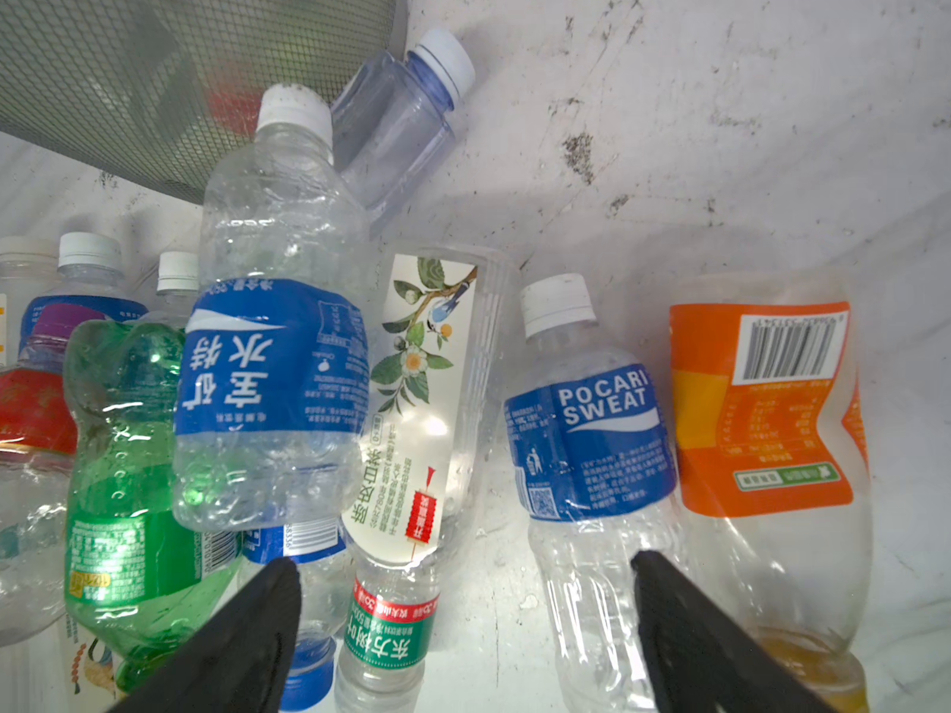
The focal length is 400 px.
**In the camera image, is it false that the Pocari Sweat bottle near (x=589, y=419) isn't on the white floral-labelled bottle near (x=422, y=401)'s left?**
no

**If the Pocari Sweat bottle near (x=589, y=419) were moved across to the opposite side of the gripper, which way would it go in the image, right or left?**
left

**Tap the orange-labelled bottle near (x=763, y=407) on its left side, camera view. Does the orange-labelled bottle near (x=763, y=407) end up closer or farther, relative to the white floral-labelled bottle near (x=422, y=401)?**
farther

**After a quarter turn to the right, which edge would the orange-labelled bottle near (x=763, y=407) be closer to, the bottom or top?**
bottom

